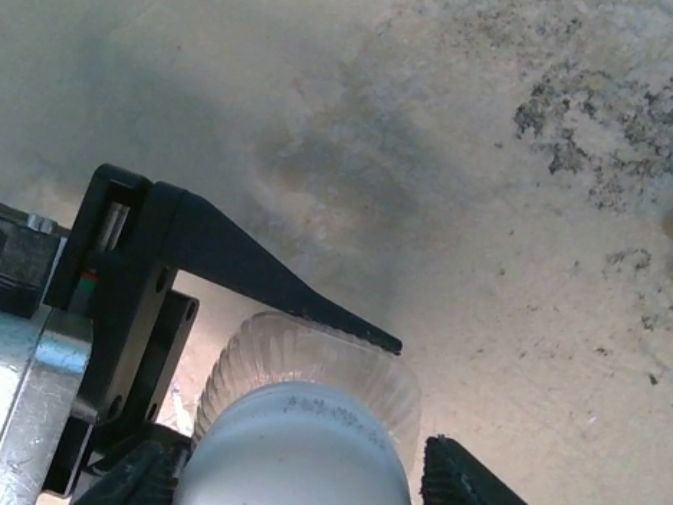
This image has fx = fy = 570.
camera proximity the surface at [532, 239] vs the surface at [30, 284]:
the surface at [30, 284]
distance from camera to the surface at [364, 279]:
294 mm
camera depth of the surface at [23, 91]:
310 mm
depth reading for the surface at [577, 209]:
295 mm
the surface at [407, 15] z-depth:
307 mm
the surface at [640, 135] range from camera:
298 mm
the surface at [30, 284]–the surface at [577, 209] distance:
264 mm
